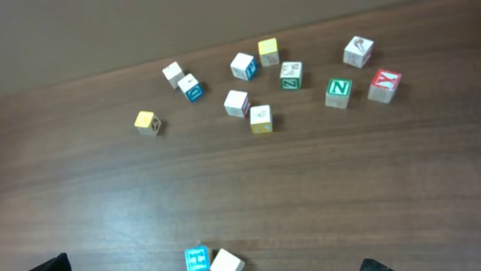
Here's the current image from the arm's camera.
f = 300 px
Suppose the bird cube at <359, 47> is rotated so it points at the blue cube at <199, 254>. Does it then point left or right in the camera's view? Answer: Left.
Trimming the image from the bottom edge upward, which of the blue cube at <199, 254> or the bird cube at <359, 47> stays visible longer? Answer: The bird cube.
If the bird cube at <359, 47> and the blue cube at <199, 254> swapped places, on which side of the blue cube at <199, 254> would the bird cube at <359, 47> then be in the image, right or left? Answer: Left.
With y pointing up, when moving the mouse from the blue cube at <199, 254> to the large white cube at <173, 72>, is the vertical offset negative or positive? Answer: Positive.
